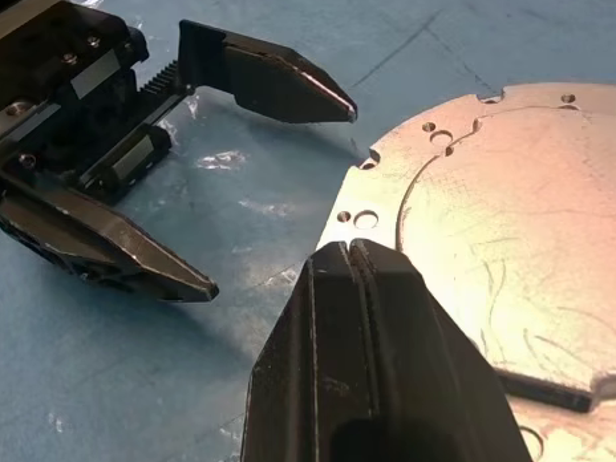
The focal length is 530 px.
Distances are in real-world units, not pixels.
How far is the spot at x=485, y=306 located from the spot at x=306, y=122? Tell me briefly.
approx 12.1 cm
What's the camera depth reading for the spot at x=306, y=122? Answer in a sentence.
That's 20.2 cm.
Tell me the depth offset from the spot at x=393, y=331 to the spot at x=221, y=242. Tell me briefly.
Roughly 10.5 cm farther from the camera.
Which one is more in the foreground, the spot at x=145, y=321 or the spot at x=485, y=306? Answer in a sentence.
The spot at x=485, y=306 is closer.
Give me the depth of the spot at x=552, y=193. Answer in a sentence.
I'd say 11.0 cm.
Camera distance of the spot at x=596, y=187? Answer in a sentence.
It's roughly 10.9 cm from the lens.
